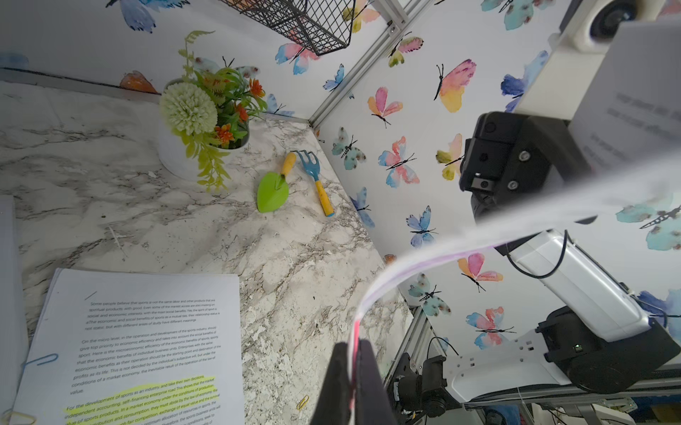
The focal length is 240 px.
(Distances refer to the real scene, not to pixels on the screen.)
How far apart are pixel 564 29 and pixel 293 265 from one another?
493 millimetres

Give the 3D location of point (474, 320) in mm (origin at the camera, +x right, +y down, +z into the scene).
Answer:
(412, 306, 753)

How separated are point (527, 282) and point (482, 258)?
0.12m

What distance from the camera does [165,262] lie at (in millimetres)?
352

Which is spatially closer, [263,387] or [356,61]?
[263,387]

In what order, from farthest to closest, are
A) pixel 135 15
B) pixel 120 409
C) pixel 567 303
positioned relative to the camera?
pixel 135 15, pixel 567 303, pixel 120 409

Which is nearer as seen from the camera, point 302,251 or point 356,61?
point 302,251

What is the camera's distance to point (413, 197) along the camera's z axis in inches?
30.81

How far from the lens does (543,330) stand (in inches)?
14.11

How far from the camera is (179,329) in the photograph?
329 millimetres

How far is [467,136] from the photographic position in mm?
676

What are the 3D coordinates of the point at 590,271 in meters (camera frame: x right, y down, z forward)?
(0.280, 0.058, 0.270)

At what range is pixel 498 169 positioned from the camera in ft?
0.64

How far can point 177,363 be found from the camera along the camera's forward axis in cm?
31.3

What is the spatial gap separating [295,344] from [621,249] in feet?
2.48

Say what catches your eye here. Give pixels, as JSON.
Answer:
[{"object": "pink paperclip", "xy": [355, 333]}]

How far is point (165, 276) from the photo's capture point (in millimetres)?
344

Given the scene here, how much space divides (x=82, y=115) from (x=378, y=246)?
0.78 metres
